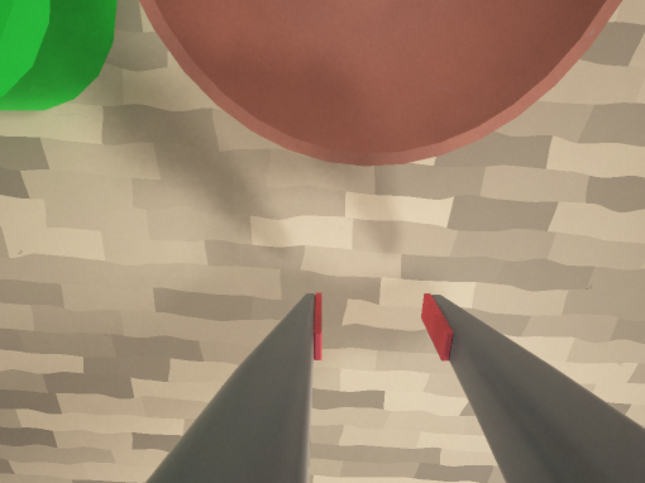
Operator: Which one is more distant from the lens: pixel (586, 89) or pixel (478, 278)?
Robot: pixel (478, 278)
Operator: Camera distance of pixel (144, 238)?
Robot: 5 inches
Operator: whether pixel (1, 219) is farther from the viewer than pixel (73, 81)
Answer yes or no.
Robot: yes
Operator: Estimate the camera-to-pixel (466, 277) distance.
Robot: 5 inches
